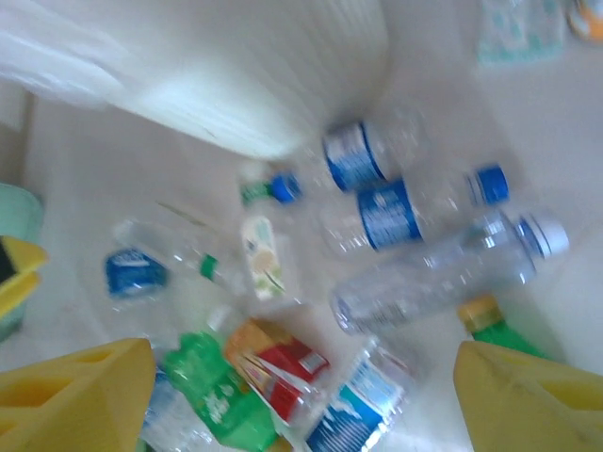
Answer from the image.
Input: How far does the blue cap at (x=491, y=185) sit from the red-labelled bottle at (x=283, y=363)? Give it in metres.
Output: Roughly 0.225 metres.
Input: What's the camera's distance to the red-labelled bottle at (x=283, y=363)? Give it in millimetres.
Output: The camera is 323 millimetres from the red-labelled bottle at (x=283, y=363).
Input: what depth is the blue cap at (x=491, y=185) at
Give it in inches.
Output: About 11.2 inches.
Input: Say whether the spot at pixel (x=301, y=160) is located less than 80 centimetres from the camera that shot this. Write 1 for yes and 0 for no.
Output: 1
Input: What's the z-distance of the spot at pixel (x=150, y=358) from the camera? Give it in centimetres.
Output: It's roughly 9.3 centimetres from the lens.
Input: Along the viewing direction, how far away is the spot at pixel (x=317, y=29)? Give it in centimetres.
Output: Depth: 24.2 centimetres.
